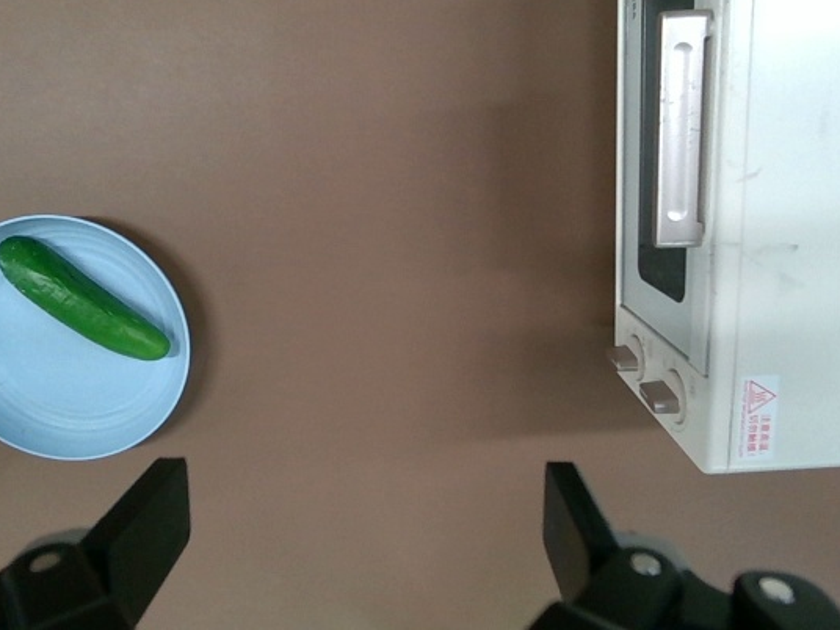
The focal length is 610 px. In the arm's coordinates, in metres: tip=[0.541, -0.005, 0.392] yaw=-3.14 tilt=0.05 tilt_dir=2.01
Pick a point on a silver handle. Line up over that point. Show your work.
Silver handle: pixel (679, 226)
Where the gripper would land: (397, 237)
Offset right in the image ≈ 0.167 m
Offset up in the image ≈ 0.032 m
Image right, in the arm's axes = (cos(yaw), sin(yaw)) = (cos(-3.14), sin(-3.14)) = (-1.000, -0.002)
Image up, in the arm's axes = (-sin(yaw), cos(yaw)) = (0.002, -1.000)
Move = offset right × image right + offset up × image up = 0.167 × (-1.000, -0.002) + 0.032 × (0.002, -1.000) = (-0.167, -0.032) m
Target = tip + move = (0.541, -0.005) + (-0.167, -0.032) = (0.374, -0.037) m
Length of the move = √((-0.167)² + (-0.032)²) = 0.170 m
Lined up before the move (within 0.02 m)? 0.170 ≥ 0.02, so no
